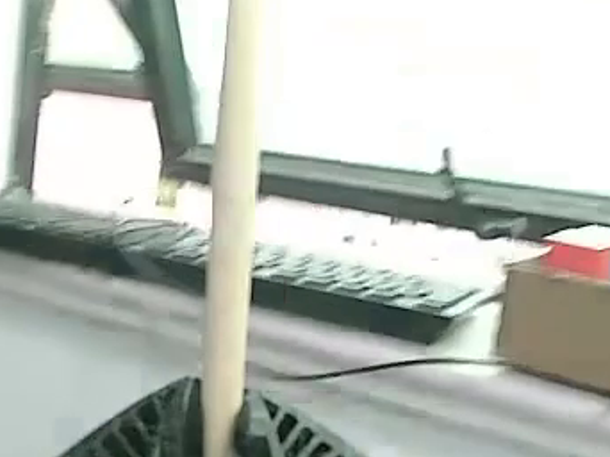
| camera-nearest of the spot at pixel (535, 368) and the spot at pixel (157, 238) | spot at pixel (535, 368) |
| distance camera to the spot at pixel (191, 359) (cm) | 51 |
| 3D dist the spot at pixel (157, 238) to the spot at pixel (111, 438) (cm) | 43 |
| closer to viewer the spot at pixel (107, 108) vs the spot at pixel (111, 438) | spot at pixel (111, 438) |
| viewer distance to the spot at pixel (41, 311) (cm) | 57 |
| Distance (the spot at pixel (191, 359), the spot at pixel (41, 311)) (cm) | 13 |
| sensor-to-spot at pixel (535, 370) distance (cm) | 39 |
